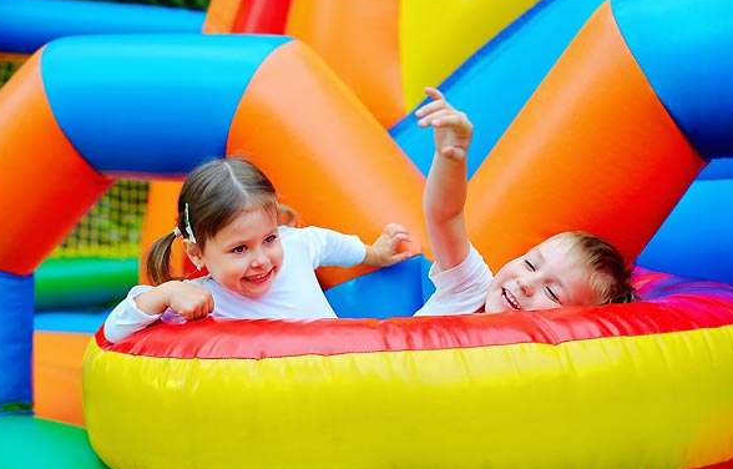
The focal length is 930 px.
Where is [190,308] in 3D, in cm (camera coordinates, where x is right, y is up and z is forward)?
(-26, -11, 136)

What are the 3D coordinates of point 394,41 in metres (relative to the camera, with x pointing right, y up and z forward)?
(0.07, 0.47, 2.25)

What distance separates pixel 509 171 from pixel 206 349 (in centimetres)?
64

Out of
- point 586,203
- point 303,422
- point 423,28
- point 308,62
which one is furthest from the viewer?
point 423,28

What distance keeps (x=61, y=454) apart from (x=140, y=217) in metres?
4.09

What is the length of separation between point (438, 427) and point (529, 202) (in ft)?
1.80

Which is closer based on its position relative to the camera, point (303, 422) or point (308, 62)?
point (303, 422)

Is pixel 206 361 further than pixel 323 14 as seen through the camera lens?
No

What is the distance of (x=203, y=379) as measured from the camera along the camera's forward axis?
119 centimetres

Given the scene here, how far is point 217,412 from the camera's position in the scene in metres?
1.18

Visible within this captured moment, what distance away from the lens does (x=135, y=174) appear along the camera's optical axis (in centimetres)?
184

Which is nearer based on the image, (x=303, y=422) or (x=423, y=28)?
(x=303, y=422)

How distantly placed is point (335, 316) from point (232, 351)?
0.51m

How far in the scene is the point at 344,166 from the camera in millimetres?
1711

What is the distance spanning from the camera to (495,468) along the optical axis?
1.16 meters

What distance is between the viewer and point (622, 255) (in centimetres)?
159

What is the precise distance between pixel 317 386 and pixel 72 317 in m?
2.37

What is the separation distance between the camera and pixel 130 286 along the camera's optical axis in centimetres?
409

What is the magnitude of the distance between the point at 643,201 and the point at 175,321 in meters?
0.78

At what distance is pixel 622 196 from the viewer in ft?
4.99

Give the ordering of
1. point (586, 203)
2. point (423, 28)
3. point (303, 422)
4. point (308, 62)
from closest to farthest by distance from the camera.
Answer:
point (303, 422), point (586, 203), point (308, 62), point (423, 28)

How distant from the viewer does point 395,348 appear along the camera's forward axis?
1174 mm

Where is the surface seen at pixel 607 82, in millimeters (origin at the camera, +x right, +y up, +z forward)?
(391, 246, 1498)
